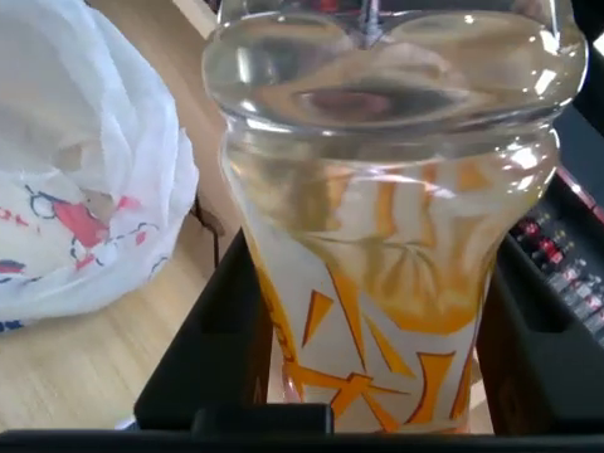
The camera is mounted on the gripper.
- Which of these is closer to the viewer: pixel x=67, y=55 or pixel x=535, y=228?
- pixel x=67, y=55
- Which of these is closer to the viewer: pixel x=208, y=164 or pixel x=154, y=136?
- pixel x=154, y=136
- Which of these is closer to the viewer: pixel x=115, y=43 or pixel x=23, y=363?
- pixel x=23, y=363
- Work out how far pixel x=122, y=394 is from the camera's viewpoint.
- 270 mm
